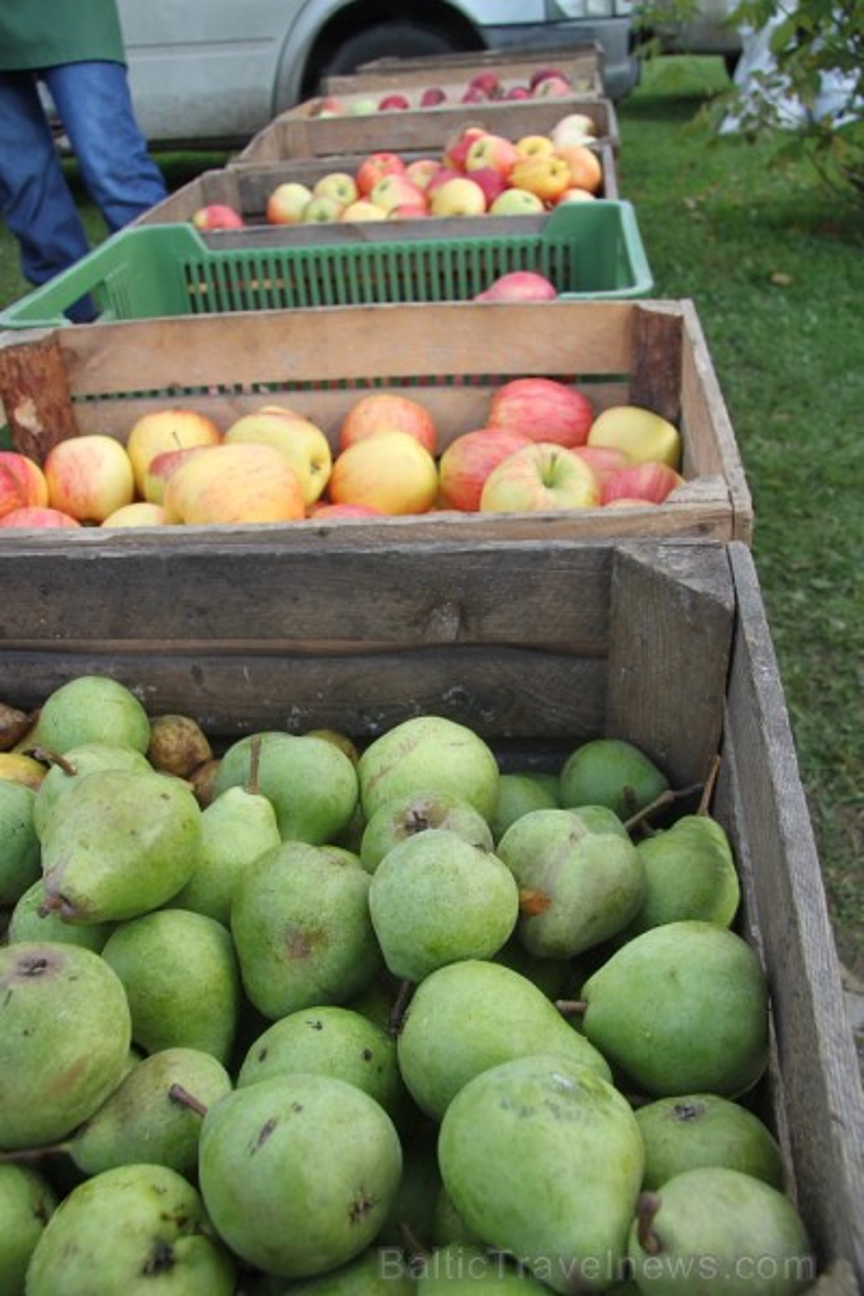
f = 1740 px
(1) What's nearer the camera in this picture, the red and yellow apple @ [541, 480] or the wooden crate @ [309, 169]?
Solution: red and yellow apple
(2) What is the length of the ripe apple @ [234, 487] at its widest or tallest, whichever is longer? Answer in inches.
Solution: 3
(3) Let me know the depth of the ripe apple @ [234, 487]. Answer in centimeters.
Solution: 104
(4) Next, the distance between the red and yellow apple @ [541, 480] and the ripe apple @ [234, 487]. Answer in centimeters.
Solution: 18
